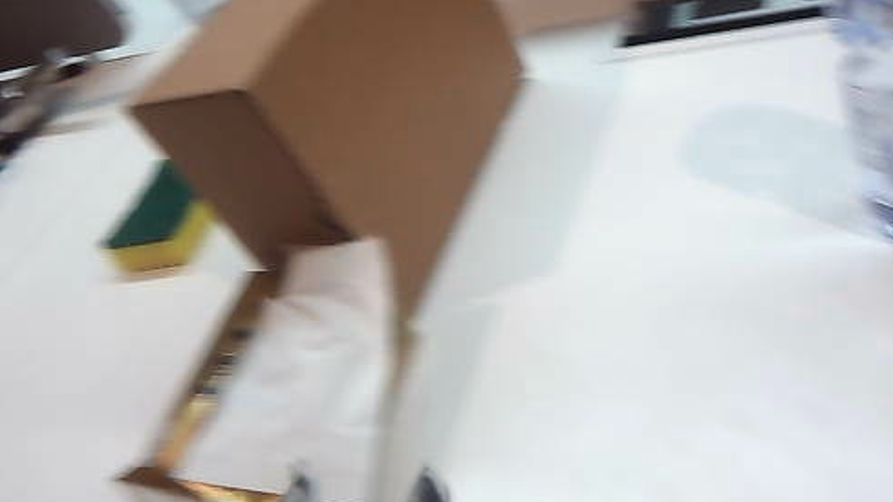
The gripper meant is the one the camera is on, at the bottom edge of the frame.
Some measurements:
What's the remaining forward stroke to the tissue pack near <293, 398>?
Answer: Approximately 210 mm
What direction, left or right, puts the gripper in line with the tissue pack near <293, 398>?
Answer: Left
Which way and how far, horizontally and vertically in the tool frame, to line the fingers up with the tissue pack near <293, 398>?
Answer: 68 mm left / 218 mm down
